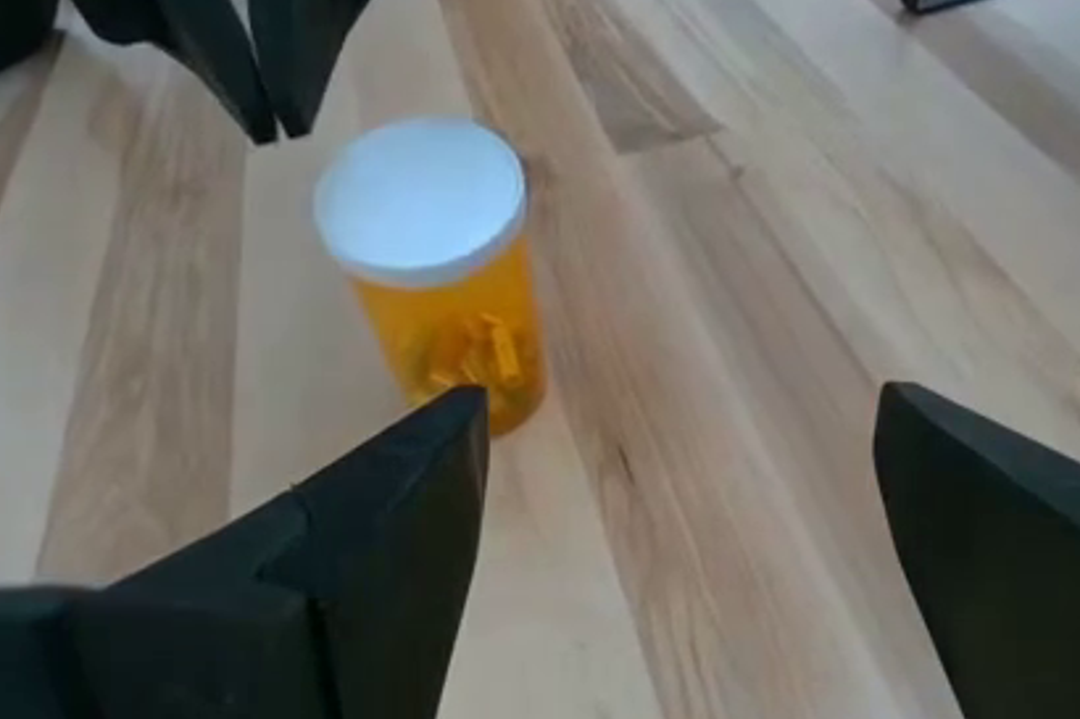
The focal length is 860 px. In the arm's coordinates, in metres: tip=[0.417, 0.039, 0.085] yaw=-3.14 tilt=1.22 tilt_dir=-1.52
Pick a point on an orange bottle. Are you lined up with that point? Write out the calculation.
Orange bottle: at (433, 298)
Going straight down, the gripper lands at: (723, 715)
Error right in the image ≈ -0.053 m
Error up in the image ≈ 0.065 m
Image right, in the arm's axes = (cos(yaw), sin(yaw)) = (cos(-3.14), sin(-3.14)) = (-1.000, -0.002)
Image up, in the arm's axes = (-sin(yaw), cos(yaw)) = (0.002, -1.000)
Move = error right · image right + error up · image up = -0.053 · (-1.000, -0.002) + 0.065 · (0.002, -1.000) = (0.053, -0.065) m
Target = tip + move = (0.417, 0.039) + (0.053, -0.065) = (0.470, -0.026) m
Distance to move = √(0.053² + (-0.065)²) = 0.084 m
Lined up (within 0.02 m)? 0.084 ≥ 0.02, so no
